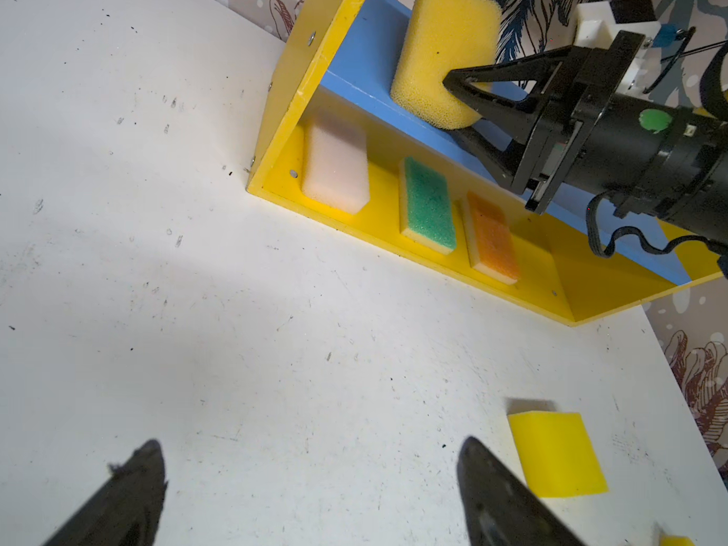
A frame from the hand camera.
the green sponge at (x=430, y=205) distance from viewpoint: 45.3 cm
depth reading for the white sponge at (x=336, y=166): 37.4 cm
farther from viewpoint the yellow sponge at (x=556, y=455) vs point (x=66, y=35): the yellow sponge at (x=556, y=455)
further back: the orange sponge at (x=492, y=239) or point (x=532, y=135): the orange sponge at (x=492, y=239)
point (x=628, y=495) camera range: 48.3 cm
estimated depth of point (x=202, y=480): 22.3 cm
